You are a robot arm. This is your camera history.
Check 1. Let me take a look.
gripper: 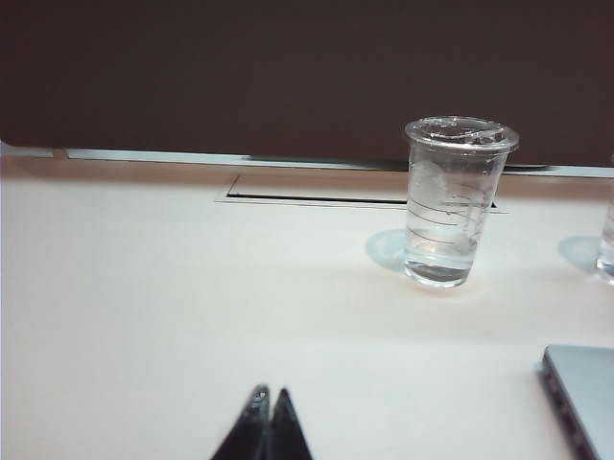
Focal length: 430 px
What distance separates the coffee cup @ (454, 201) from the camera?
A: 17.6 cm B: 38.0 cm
B
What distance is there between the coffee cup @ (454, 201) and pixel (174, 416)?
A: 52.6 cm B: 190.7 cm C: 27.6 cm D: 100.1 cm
C
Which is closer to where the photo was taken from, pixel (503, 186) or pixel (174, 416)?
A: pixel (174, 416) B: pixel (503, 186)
A
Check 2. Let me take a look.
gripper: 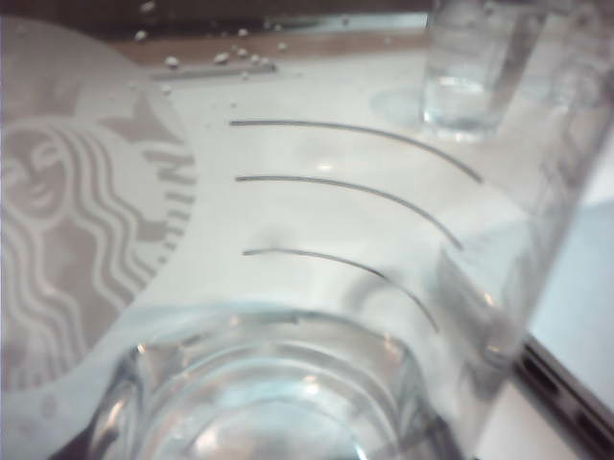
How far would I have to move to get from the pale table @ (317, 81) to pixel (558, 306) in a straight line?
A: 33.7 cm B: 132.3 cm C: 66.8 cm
A
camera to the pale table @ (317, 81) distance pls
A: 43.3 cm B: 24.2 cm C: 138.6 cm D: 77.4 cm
A
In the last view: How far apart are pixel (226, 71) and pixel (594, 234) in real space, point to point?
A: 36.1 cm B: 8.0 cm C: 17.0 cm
A
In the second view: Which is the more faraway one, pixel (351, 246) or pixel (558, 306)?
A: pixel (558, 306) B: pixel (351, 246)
B
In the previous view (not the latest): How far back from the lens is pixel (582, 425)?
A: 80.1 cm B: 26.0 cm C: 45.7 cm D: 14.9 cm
B
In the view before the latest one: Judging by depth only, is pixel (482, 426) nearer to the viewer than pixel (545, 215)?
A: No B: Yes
B
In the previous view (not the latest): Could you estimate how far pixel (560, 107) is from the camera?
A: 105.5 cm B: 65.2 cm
B
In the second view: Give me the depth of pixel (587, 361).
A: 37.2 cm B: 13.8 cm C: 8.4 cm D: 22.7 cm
B
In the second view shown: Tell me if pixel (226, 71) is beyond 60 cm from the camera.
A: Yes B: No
B
